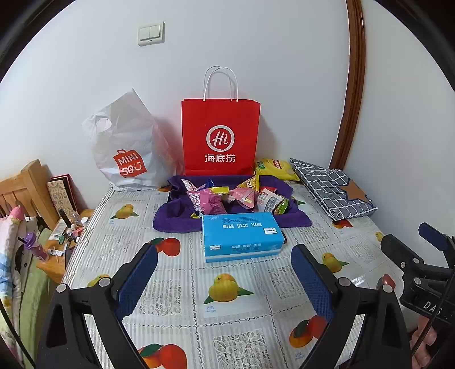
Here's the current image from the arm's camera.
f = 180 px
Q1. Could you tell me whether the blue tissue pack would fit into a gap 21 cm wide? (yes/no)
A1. Yes

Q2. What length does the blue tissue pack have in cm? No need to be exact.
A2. 15

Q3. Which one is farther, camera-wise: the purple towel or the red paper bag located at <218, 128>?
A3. red paper bag

